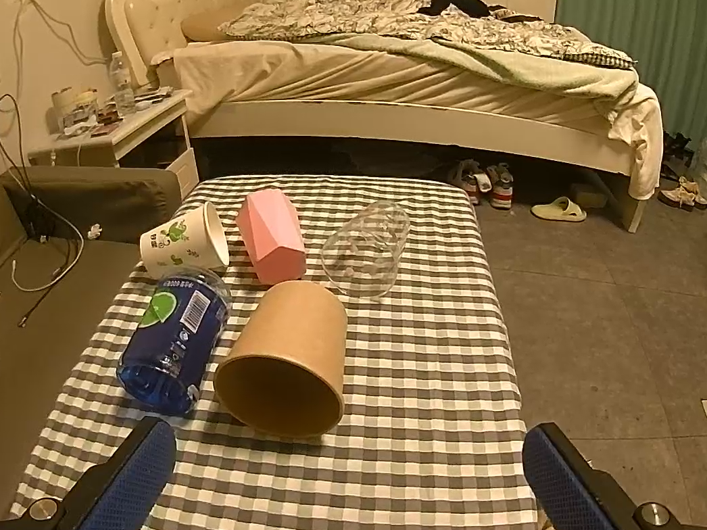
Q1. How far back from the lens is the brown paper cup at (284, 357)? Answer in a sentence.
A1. The range from the camera to the brown paper cup at (284, 357) is 23.7 cm.

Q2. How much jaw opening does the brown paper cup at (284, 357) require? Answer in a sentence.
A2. A grasp on the brown paper cup at (284, 357) requires a jaw opening of about 7.7 cm.

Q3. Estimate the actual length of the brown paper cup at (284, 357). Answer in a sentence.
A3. Measured along its longest side, the brown paper cup at (284, 357) is about 11.2 cm.

